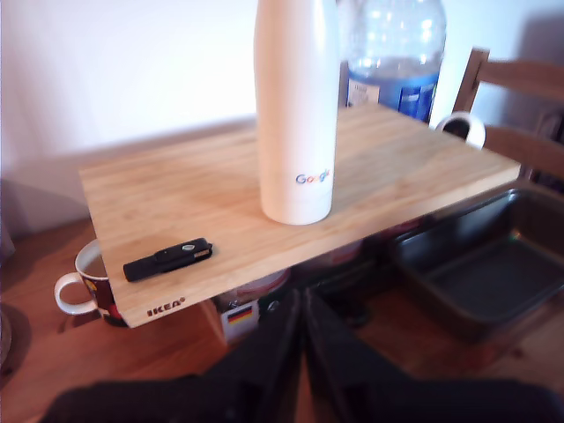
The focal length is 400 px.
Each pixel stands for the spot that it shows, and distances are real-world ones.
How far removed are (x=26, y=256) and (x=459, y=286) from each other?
632 millimetres

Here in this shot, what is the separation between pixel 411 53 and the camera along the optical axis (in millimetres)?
656

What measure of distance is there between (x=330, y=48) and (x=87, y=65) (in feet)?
1.29

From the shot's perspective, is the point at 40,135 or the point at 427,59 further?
the point at 427,59

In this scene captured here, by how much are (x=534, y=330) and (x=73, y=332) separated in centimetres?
54.4

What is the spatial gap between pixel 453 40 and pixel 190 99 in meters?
0.57

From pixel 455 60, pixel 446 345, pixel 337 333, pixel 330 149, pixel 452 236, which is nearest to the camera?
pixel 337 333

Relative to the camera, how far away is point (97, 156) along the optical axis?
0.61 m

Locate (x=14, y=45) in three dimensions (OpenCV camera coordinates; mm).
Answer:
(-345, -217, 495)

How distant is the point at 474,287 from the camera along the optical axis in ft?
1.76

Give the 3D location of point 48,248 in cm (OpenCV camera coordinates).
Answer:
(-38.1, 4.5, 62.6)

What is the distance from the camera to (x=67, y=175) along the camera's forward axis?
60.1 centimetres

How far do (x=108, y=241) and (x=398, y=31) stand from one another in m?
0.54

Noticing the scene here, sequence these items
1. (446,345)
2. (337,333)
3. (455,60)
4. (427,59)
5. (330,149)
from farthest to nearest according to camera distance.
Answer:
(455,60) → (427,59) → (446,345) → (330,149) → (337,333)

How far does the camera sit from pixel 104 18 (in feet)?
1.74

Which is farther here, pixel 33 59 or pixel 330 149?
pixel 33 59

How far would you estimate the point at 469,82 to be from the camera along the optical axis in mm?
873

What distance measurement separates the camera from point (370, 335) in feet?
1.53

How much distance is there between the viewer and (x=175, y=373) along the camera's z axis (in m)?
0.42

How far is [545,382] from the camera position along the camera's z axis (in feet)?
1.34

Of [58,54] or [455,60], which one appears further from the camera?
[455,60]

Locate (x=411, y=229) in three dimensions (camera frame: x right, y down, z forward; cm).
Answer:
(15.1, 1.3, 50.7)

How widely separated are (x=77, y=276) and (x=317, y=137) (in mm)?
309
